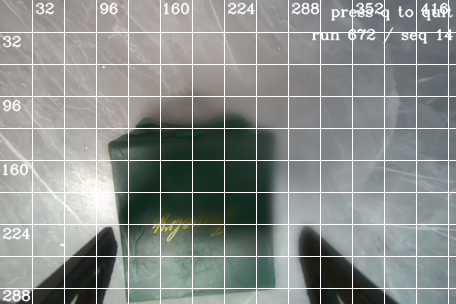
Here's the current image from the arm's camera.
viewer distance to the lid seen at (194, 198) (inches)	4
